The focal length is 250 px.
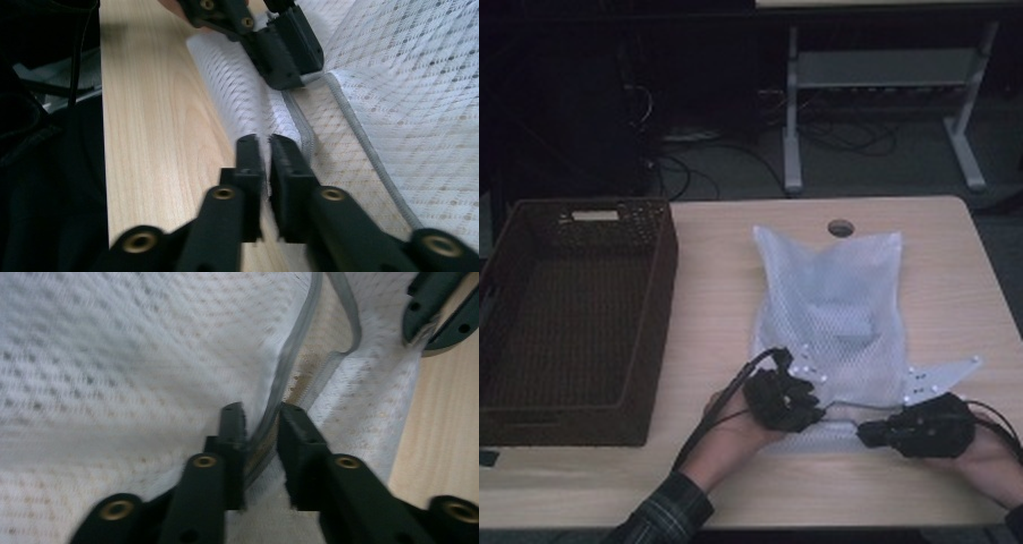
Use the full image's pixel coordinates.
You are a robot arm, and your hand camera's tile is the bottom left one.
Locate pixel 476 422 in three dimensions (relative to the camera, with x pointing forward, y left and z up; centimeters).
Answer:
(13.1, -12.9, -0.8)

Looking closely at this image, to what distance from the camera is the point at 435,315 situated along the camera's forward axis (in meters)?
0.10

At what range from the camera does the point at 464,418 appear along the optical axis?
132 mm

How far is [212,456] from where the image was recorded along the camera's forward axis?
0.231 feet

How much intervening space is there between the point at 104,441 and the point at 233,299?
0.10m

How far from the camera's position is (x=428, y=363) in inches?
5.61

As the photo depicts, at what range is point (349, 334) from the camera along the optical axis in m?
0.14

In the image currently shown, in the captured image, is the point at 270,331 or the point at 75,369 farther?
the point at 270,331

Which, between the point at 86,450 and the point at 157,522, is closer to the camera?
the point at 157,522

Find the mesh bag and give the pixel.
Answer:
(113,357)

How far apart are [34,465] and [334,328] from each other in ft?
0.51

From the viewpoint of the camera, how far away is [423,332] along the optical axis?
0.317 feet

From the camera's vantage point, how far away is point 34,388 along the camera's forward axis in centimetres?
10.4

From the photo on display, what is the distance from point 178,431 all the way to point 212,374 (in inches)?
1.33

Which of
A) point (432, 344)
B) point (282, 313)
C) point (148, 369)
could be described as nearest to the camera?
point (432, 344)

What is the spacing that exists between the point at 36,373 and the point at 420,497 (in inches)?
7.29

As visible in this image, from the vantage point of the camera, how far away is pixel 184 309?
134mm

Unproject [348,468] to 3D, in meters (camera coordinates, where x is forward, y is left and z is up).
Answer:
(0.066, -0.030, -0.016)
